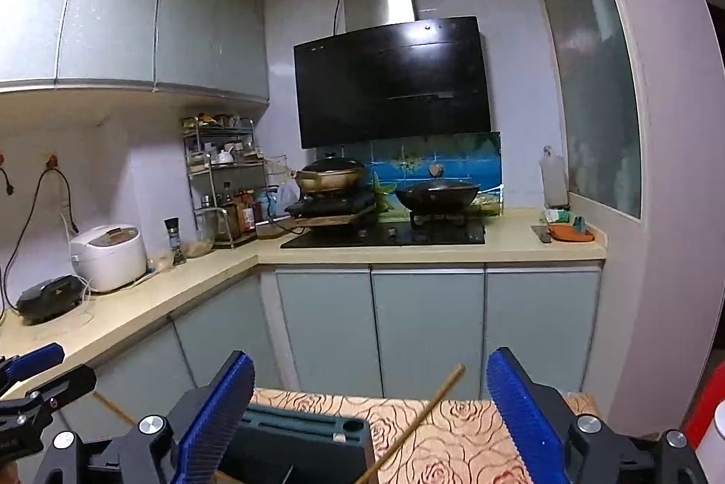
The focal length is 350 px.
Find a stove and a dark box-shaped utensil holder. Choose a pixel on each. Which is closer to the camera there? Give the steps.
Stove: pixel (424, 229), depth ≈ 129.3 cm
Dark box-shaped utensil holder: pixel (294, 462), depth ≈ 28.3 cm
Comparison: 28.3 < 129.3
Answer: dark box-shaped utensil holder
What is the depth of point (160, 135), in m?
1.16
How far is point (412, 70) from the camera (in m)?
1.27
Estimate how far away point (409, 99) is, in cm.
131.7
